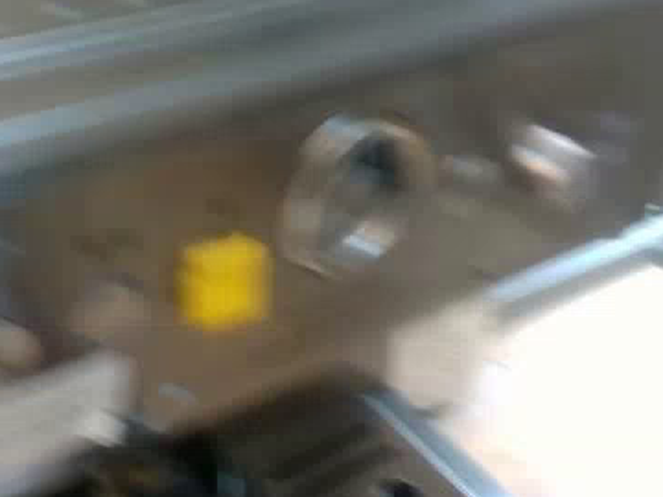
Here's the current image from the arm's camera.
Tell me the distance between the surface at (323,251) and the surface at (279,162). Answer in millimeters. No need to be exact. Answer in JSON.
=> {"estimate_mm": 36}
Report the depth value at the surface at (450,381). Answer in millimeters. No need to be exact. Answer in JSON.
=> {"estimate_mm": 637}
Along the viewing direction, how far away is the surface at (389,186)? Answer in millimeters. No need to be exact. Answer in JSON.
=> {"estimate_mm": 291}
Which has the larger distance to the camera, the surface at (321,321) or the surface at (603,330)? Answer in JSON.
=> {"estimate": "surface at (603,330)"}
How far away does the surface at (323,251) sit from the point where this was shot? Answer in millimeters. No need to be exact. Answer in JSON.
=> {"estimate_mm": 286}
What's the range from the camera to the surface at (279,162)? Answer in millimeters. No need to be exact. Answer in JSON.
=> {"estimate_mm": 258}
